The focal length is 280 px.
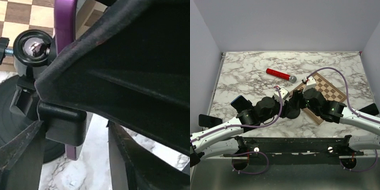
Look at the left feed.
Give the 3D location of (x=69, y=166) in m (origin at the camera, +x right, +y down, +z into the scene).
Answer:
(-0.031, 0.084, 0.327)

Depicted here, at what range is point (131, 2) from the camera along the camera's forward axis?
0.07 meters

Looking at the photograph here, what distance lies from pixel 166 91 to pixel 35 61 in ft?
0.33

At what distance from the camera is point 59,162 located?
1.068 feet

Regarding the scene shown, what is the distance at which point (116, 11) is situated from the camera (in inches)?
2.94

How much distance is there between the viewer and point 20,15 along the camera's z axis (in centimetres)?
34.7

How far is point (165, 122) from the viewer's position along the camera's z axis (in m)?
0.10

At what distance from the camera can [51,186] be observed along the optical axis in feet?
1.03

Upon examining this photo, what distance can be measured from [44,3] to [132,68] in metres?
0.30

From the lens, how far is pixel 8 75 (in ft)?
1.13

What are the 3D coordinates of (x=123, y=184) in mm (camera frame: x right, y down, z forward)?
(8, 26, 80)

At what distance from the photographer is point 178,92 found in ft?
0.28

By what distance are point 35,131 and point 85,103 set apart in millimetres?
28

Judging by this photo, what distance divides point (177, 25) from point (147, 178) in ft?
0.14

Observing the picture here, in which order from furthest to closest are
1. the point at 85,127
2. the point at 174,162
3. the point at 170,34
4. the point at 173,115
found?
the point at 174,162 → the point at 85,127 → the point at 173,115 → the point at 170,34

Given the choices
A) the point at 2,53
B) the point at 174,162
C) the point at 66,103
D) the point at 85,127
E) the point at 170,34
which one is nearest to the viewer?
the point at 170,34

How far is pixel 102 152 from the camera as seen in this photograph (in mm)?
340

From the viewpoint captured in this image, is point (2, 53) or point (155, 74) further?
point (2, 53)

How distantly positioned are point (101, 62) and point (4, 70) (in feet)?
0.90

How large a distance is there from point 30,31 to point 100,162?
208mm

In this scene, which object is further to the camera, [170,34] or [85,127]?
[85,127]

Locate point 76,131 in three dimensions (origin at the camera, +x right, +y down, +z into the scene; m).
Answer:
(-0.010, 0.019, 0.142)
